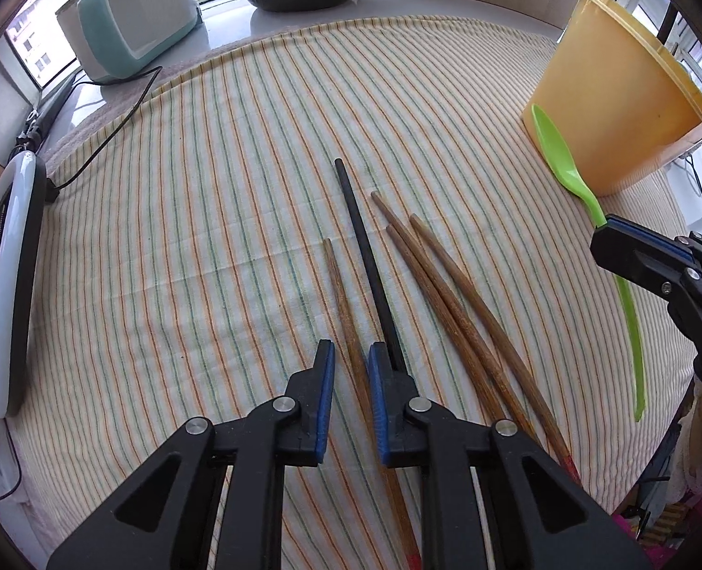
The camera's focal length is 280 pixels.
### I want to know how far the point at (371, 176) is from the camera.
About 6.0 inches.

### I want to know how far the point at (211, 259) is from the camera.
About 5.3 inches.

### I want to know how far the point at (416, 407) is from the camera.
About 2.9 inches.

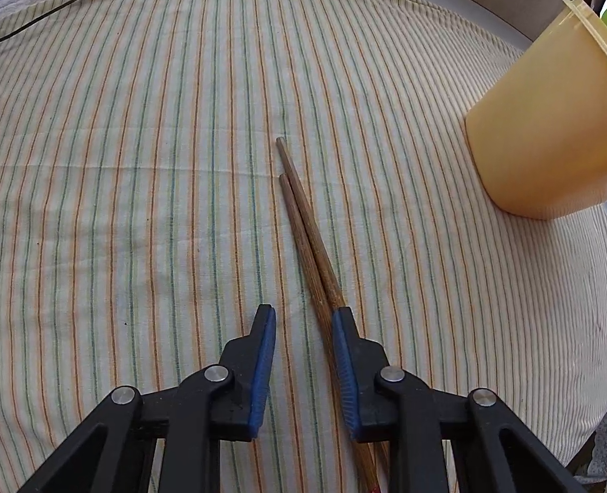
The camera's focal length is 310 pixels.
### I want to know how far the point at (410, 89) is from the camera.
About 7.7 inches.

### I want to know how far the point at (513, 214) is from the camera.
About 7.7 inches.

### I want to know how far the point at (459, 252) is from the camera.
About 6.7 inches.

